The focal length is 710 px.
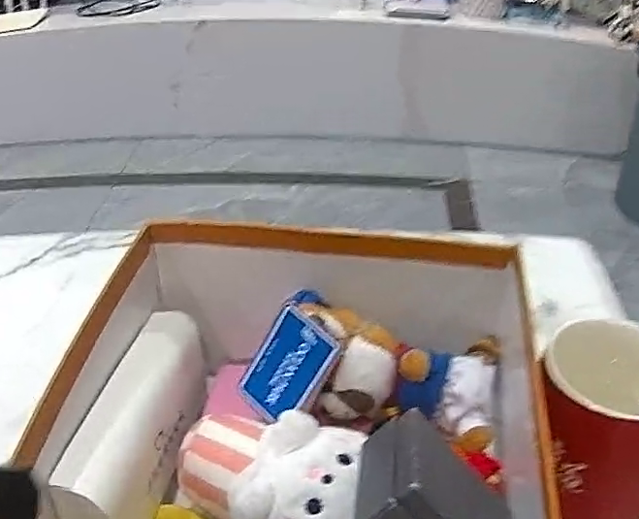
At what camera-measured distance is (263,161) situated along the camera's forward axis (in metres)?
1.66

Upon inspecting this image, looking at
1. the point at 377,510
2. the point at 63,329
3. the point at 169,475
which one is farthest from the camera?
the point at 63,329

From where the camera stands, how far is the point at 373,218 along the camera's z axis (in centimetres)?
145.2

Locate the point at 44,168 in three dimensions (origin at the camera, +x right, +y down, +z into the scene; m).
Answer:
(-0.683, -0.241, 1.691)

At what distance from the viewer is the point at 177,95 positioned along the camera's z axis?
1718 millimetres

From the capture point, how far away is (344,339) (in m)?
0.40

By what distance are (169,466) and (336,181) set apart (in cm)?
122.7

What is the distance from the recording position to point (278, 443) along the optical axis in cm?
35.8

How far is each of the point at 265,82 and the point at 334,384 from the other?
1384 mm

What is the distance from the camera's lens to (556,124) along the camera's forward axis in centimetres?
166.7

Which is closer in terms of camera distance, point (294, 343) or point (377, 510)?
point (377, 510)

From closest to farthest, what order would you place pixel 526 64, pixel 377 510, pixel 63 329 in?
pixel 377 510 → pixel 63 329 → pixel 526 64

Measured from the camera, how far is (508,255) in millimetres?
423

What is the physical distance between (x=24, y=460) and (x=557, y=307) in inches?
16.92

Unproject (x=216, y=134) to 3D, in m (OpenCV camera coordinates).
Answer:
(-0.258, -0.311, 1.764)

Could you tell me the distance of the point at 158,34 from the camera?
1.65 meters

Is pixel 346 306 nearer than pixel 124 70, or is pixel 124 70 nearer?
pixel 346 306

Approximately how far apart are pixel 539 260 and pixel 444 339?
0.735 feet

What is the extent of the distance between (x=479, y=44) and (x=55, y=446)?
148.0cm

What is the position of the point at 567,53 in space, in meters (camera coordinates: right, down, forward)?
(0.555, -0.497, 1.574)

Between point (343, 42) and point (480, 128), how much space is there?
38.9 centimetres

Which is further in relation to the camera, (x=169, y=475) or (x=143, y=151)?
(x=143, y=151)

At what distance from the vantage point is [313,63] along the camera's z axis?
1655 mm
